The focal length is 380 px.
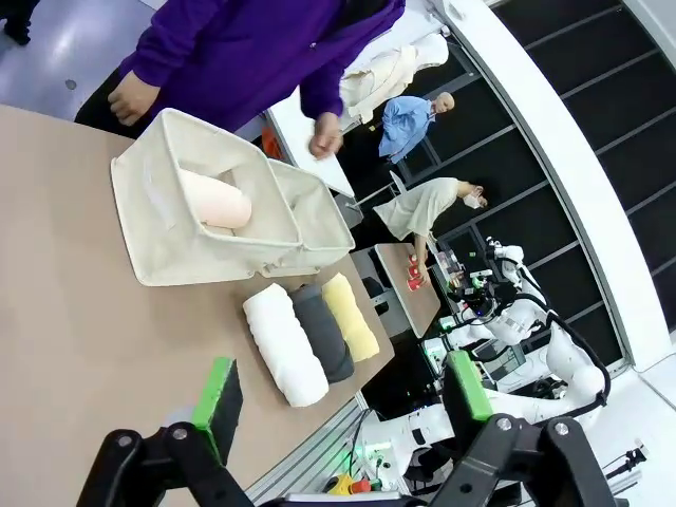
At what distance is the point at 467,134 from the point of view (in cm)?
418.0

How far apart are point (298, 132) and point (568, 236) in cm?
351.9

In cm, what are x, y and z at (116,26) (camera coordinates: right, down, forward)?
(-136.5, -143.8, 177.5)

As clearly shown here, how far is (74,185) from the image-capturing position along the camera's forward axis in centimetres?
43.6

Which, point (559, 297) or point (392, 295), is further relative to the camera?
point (559, 297)

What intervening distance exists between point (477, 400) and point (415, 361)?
2.02 meters

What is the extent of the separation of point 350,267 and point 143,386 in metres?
0.89

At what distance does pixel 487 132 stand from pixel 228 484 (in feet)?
15.23

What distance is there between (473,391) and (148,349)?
1.455 feet

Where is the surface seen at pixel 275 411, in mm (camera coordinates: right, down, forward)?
(-104, 254, 601)

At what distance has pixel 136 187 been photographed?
0.49 meters

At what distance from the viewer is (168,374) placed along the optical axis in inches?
17.87

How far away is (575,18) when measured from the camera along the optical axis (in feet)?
11.26

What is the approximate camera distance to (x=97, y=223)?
17.80 inches

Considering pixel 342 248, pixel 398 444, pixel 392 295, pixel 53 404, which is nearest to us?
pixel 53 404

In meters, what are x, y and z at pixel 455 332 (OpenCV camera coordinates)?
(0.674, 0.414, 2.086)

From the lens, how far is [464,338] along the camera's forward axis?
2.06m

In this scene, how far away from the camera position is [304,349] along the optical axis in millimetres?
632

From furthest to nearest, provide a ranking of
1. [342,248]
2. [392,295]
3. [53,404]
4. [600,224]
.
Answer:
[600,224]
[392,295]
[342,248]
[53,404]

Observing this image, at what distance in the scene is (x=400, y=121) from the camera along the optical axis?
3027 millimetres

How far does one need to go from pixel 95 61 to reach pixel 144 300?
181.7 cm

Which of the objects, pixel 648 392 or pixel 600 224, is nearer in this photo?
pixel 648 392

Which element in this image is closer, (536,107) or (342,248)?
(342,248)
